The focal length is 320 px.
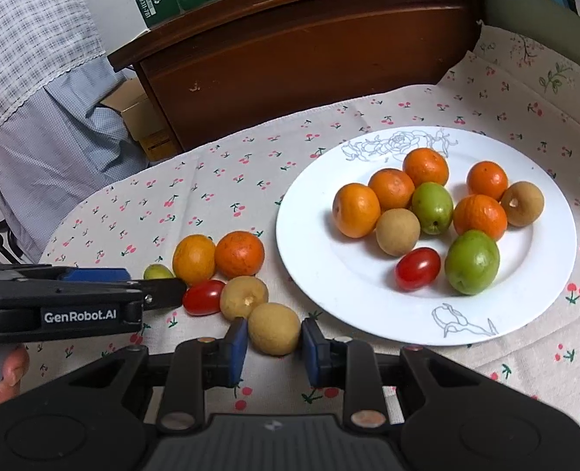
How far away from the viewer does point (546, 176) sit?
0.595 feet

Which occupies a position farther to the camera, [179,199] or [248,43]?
[248,43]

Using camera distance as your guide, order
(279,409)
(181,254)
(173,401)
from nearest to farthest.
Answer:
1. (173,401)
2. (279,409)
3. (181,254)

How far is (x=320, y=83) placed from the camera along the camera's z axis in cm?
37.8

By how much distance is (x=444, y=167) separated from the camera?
20.1 cm

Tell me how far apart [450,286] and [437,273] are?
1.3 cm

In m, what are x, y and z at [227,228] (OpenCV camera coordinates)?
(-0.050, -0.006, 0.259)

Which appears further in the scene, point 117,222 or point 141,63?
point 141,63

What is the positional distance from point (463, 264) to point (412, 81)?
0.31 metres

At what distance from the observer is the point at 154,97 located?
1.321 ft

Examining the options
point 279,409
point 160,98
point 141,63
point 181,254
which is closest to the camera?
point 279,409

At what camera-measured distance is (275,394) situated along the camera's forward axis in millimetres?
149

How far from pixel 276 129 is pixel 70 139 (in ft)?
1.38

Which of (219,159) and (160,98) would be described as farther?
(160,98)

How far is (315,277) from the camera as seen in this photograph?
0.18 metres

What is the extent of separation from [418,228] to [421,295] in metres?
0.04

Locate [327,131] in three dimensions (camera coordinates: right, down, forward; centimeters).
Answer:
(4.0, -10.9, 32.9)

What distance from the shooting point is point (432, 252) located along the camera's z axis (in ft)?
0.52

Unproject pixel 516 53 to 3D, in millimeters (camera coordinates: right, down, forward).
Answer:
(235, -189, 232)

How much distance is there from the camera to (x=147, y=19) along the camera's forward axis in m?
0.31

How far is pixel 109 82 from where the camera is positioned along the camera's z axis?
567 mm

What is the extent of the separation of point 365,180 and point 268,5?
23.6 centimetres

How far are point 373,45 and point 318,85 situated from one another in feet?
0.29
